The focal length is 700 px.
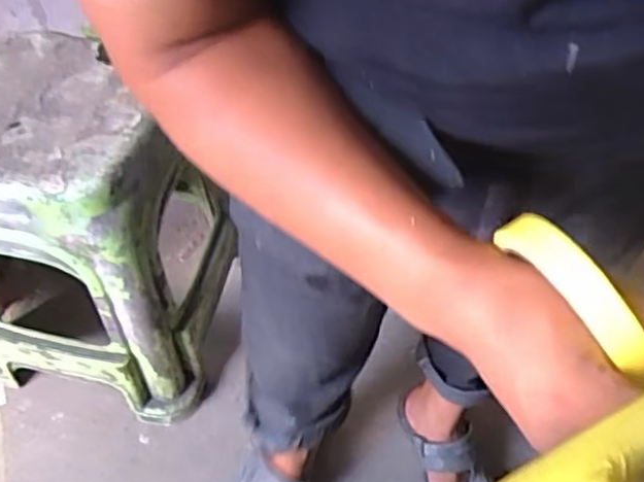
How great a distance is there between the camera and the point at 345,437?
3.672ft

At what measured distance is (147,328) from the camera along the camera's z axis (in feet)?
3.102

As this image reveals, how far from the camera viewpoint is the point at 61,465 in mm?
1098

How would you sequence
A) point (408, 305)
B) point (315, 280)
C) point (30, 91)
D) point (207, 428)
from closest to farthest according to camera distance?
point (408, 305), point (315, 280), point (30, 91), point (207, 428)

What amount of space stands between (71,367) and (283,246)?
61.2 cm

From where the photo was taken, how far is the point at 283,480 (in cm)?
99.3

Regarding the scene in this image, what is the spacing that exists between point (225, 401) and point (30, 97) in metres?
0.576

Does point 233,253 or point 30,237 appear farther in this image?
point 233,253

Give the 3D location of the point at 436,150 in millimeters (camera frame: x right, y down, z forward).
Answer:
(58, -47, 365)

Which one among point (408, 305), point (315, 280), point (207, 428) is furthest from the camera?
point (207, 428)

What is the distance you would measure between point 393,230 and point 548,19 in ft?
0.373

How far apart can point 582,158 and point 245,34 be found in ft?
0.733

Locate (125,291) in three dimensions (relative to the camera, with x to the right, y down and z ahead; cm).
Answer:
(-25.5, 6.6, 88.4)

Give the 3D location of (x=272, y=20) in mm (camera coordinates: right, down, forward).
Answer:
(-27, -121, 375)

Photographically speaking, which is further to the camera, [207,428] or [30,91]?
[207,428]

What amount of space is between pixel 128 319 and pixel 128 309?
1.13 inches

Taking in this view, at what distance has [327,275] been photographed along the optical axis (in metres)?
0.572

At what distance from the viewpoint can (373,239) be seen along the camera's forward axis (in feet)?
1.107

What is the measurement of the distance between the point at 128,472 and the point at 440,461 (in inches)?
18.98

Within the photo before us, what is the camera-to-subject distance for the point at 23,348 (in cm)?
103.1

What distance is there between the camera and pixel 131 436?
44.28 inches

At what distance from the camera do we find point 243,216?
0.584 m
